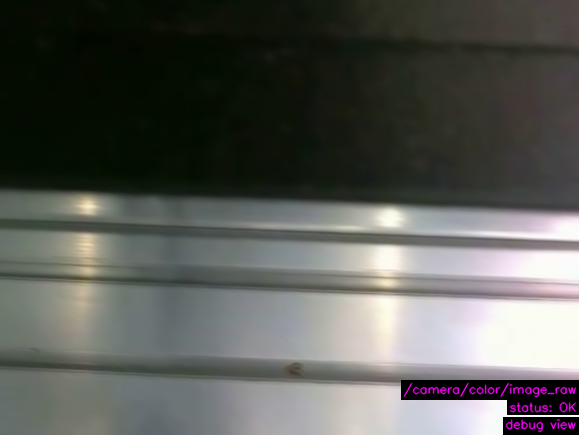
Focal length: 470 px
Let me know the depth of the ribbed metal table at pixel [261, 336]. 205 millimeters
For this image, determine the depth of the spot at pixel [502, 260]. 208 millimeters
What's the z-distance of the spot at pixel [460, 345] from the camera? 210 millimeters
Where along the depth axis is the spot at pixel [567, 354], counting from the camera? 211 millimeters
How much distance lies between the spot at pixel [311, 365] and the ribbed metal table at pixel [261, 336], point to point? 26 millimeters
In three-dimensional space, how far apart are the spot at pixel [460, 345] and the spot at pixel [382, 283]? 45 millimeters
